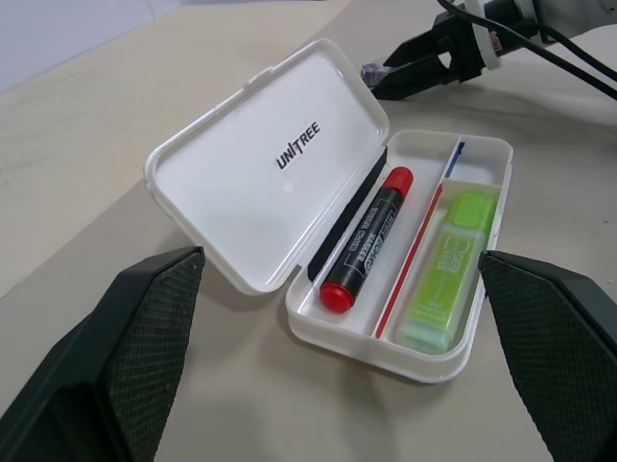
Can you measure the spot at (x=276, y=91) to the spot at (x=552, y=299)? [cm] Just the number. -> 19.8
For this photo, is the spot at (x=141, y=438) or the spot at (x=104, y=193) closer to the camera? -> spot at (x=141, y=438)
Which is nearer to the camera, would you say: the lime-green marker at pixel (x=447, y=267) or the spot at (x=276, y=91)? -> lime-green marker at pixel (x=447, y=267)
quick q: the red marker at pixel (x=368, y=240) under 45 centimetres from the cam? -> Yes
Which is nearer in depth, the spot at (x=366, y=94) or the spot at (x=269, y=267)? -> spot at (x=269, y=267)
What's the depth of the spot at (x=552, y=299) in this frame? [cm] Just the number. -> 7.2
